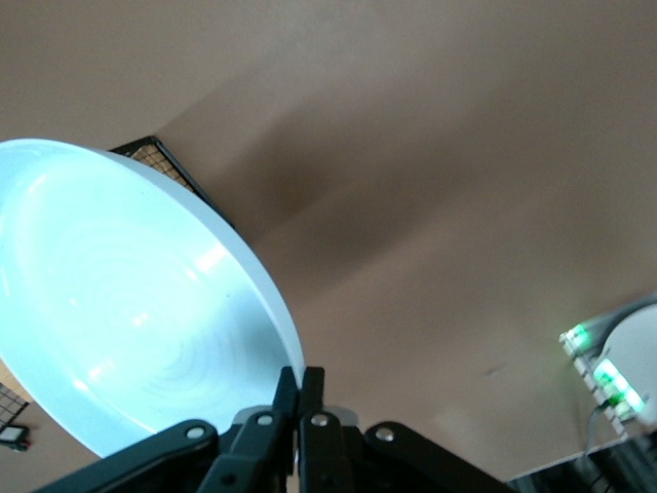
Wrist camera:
From the viewpoint of this photo, pixel (139,235) is 16.8 cm away.
From the viewpoint of this photo, pixel (461,36) is 41.9 cm away.
From the viewpoint of this photo, pixel (98,415) is 21.0 cm away.
From the viewpoint of this photo, pixel (498,320) is 57.2 cm away.
From the viewpoint of this photo, pixel (480,122) is 45.6 cm away.
